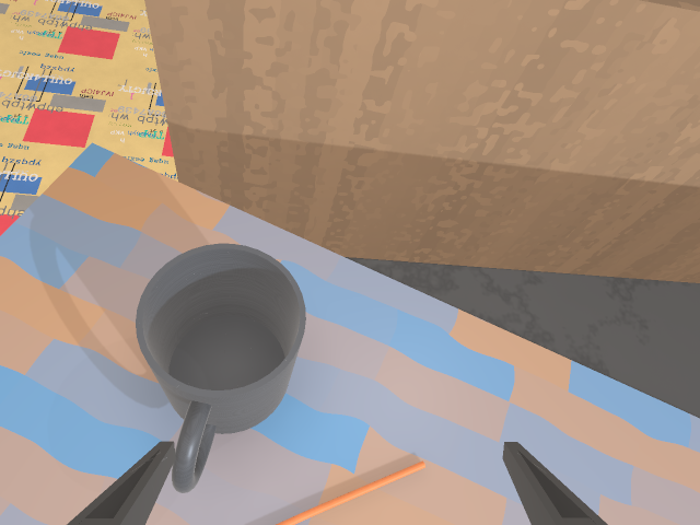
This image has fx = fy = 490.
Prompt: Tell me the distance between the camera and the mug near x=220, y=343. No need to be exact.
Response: Approx. 12 inches

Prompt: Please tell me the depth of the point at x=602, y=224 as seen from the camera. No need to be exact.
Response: Approx. 30 inches

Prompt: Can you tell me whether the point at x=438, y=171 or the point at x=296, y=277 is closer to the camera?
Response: The point at x=296, y=277

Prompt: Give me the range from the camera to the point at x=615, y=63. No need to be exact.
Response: Approx. 20 inches

